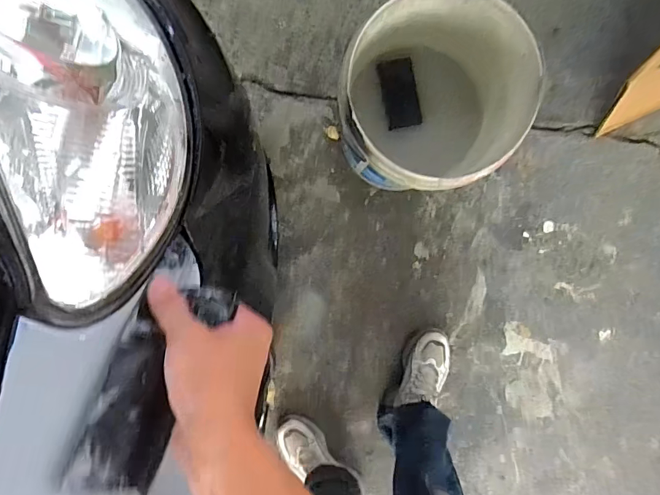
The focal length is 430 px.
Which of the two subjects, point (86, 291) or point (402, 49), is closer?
point (86, 291)

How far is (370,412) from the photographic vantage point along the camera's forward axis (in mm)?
1061

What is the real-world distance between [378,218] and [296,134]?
0.916 feet

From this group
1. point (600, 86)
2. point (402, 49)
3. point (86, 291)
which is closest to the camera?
point (86, 291)

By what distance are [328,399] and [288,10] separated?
946 mm

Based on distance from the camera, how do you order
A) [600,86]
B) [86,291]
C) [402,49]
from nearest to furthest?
[86,291] → [402,49] → [600,86]

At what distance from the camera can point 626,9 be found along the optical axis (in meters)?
0.98

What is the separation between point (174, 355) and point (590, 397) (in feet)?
3.75

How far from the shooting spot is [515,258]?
104.8cm

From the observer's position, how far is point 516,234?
103.9 centimetres

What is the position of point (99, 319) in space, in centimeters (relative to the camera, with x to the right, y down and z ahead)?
(-15.0, 4.6, 27.0)

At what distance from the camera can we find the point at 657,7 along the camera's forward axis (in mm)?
972

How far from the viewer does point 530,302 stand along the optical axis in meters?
1.06

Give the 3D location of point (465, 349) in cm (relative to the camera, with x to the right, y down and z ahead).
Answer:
(33.2, 25.1, 106.4)

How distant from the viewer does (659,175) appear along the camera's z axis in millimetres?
1046

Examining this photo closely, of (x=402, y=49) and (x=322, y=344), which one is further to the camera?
(x=322, y=344)

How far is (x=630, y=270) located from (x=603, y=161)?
0.892 feet

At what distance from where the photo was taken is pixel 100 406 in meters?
0.25

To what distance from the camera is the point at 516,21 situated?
66.3 centimetres

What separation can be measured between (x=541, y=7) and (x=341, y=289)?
2.581 feet

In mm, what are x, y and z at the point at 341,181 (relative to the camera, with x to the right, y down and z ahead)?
(27, -158, 1021)

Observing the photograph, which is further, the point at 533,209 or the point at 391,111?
the point at 533,209

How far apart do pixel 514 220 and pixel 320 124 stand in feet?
1.69
